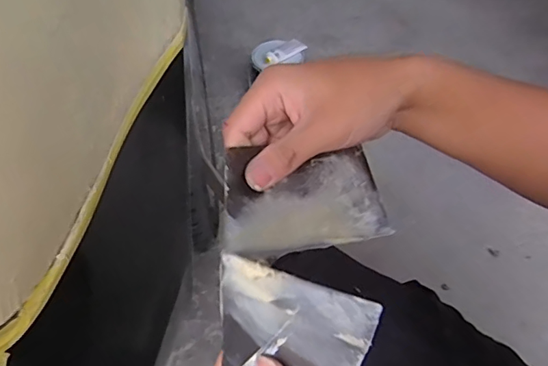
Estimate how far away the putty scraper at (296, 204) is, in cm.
33.6
